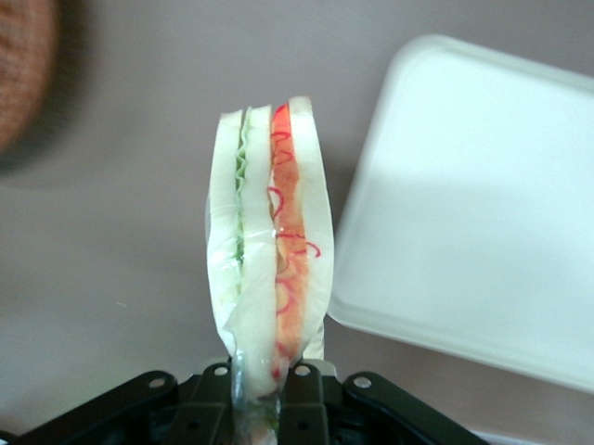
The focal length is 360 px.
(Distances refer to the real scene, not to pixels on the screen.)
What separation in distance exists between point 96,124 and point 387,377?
39.1cm

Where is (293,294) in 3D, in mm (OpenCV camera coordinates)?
(-2, 24, 131)

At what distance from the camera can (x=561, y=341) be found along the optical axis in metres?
0.363

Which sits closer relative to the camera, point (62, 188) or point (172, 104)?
point (172, 104)

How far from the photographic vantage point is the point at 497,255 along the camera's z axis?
33.6cm

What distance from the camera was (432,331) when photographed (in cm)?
37.1

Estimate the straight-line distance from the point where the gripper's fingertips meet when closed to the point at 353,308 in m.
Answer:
0.218

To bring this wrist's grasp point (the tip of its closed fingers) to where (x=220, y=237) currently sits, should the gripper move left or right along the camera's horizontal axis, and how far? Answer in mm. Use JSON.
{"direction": "left", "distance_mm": 18}

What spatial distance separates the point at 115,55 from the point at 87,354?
0.333 m

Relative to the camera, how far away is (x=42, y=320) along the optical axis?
409 millimetres

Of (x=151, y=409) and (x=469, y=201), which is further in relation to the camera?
(x=469, y=201)

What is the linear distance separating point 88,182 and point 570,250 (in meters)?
0.456

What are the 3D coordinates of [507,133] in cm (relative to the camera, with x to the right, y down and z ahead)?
(17.3, -7.9, 29.8)

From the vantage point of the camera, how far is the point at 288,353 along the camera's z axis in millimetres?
128

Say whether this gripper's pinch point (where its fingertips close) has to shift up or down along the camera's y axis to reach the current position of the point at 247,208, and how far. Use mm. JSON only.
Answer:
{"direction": "up", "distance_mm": 60}

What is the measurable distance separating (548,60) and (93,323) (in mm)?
504

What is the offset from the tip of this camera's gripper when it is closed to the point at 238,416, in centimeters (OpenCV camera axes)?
(-0.8, 1.0, -4.6)

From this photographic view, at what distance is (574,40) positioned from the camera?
27.3cm

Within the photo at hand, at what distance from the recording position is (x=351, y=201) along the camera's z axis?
1.085 ft

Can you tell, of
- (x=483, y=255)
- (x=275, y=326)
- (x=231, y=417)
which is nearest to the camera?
(x=231, y=417)

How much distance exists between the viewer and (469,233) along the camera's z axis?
1.087 ft

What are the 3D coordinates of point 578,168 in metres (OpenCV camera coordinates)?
(0.236, -0.050, 0.303)

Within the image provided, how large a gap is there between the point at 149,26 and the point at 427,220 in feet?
0.947

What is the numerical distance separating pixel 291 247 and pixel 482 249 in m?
0.266

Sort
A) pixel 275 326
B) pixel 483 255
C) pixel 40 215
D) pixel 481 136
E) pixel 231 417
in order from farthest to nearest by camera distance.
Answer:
1. pixel 40 215
2. pixel 483 255
3. pixel 481 136
4. pixel 275 326
5. pixel 231 417

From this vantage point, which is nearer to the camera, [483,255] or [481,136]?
[481,136]

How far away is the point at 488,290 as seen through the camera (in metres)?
0.350
